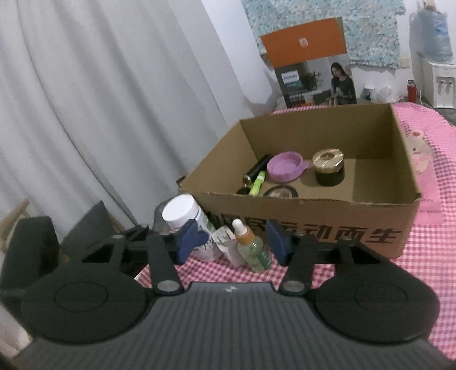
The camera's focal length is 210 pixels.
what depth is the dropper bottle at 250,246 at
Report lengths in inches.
The depth is 10.0 inches.
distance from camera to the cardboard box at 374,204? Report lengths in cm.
16.5 centimeters.
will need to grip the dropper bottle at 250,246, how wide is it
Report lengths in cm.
I'd estimate 3.3 centimeters.
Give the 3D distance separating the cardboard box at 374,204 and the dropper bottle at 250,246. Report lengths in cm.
Just about 15.2 centimeters.
